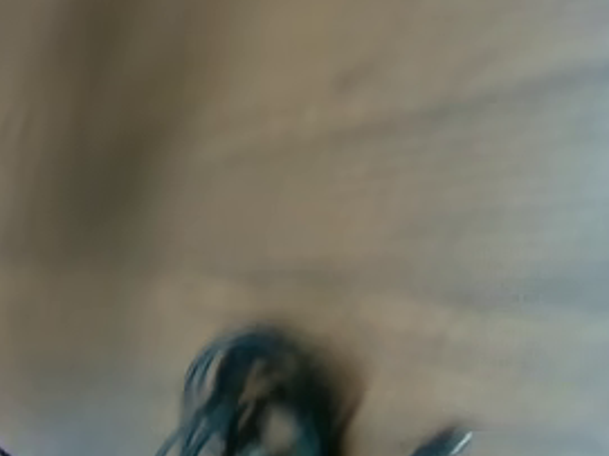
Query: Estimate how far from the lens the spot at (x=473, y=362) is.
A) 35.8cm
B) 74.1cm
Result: A
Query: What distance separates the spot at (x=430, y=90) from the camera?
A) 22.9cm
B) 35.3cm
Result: B
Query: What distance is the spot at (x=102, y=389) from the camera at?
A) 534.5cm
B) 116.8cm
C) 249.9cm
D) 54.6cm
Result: D
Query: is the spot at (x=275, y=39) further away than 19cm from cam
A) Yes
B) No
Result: A
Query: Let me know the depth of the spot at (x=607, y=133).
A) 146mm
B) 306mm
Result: B
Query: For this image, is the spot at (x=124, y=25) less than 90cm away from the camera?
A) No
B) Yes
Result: B
